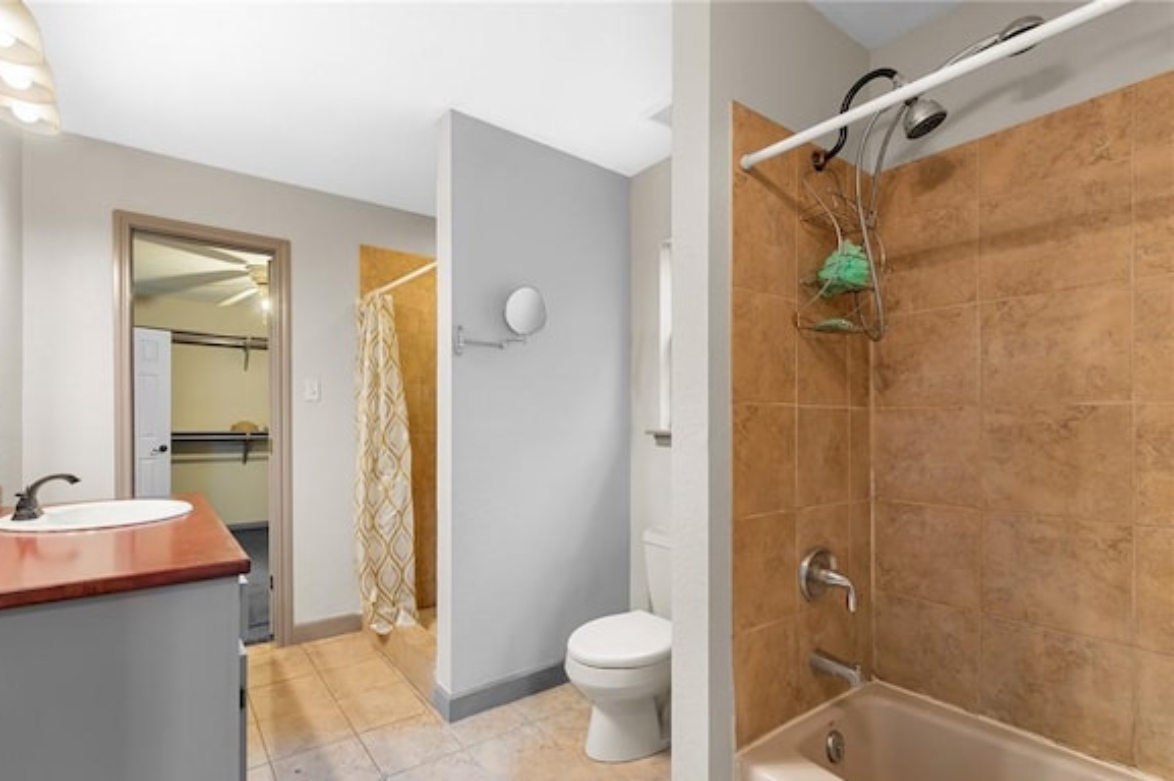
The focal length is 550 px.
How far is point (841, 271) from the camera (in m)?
1.40
